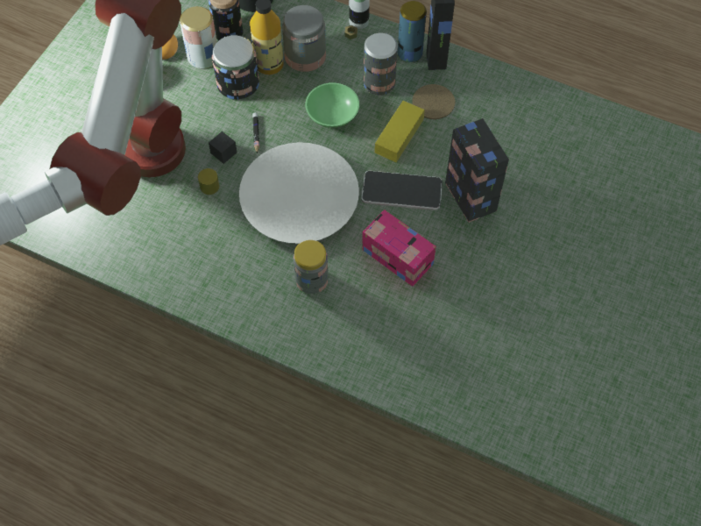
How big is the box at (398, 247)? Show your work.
Actual span ≈ 13.3 cm
Edges: (369, 226), (428, 269)
Apparent span = √((428 − 369)² + (269 − 226)²) = 73 px
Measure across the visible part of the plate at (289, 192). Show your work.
Actual span ≈ 22.8 cm
Edges: (239, 192), (357, 192)
Apparent span = 357 − 239 = 118 px
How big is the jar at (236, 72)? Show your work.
Actual span ≈ 12.5 cm
Edges: (230, 35), (241, 98)
Apparent span = √((241 − 230)² + (98 − 35)²) = 64 px
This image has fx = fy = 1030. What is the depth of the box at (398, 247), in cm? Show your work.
Depth = focal length × actual span / apparent span = 1030 × 13.3 / 73 = 187.7 cm
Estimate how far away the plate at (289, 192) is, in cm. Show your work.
Depth = focal length × actual span / apparent span = 1030 × 22.8 / 118 = 199.0 cm
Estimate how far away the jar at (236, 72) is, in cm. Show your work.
Depth = focal length × actual span / apparent span = 1030 × 12.5 / 64 = 201.2 cm
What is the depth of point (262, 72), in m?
2.138
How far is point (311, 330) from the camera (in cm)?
185.5
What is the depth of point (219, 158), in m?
2.025
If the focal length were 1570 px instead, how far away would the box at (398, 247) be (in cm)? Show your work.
Depth = focal length × actual span / apparent span = 1570 × 13.3 / 73 = 286.0 cm
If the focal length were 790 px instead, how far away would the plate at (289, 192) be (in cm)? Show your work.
Depth = focal length × actual span / apparent span = 790 × 22.8 / 118 = 152.6 cm
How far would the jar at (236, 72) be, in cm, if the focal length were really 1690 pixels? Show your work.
Depth = focal length × actual span / apparent span = 1690 × 12.5 / 64 = 330.1 cm
